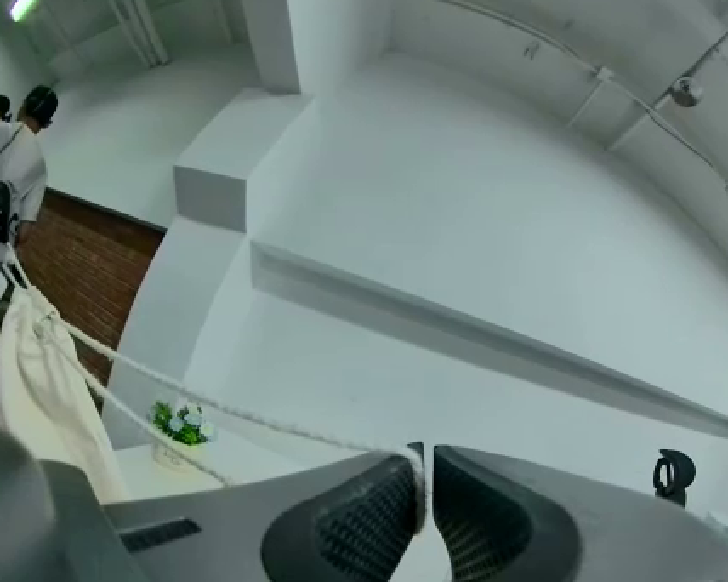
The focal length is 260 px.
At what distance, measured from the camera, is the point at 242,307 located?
1110 mm

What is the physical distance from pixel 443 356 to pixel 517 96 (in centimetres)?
179.2

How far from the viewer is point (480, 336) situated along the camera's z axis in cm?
104.1

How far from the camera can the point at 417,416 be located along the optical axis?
3.146ft

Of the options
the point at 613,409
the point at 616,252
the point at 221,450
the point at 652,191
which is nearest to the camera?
the point at 221,450

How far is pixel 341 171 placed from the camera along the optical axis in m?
1.15

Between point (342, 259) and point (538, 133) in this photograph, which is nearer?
point (342, 259)

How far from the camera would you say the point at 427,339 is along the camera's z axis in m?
1.06

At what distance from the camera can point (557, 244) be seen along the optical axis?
100.6 cm

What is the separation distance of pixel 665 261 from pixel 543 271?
113.5 centimetres

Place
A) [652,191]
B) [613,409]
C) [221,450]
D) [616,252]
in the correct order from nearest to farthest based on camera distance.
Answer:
[221,450]
[613,409]
[616,252]
[652,191]

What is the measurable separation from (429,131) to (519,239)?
730 mm

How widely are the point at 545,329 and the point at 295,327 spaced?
3.476 ft

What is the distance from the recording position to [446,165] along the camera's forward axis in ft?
3.76

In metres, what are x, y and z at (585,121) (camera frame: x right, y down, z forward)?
(1.398, -1.217, 1.173)

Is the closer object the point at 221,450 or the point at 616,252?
the point at 221,450

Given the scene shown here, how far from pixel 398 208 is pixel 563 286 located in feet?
2.72

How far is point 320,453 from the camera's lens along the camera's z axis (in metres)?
0.92

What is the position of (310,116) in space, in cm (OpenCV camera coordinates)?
(-26.8, -77.6, 108.0)

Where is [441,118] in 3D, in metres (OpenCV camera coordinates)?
(0.378, -0.965, 1.252)

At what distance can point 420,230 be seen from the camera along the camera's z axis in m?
1.04

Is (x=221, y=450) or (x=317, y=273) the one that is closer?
(x=221, y=450)

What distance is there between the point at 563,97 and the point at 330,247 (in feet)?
5.79
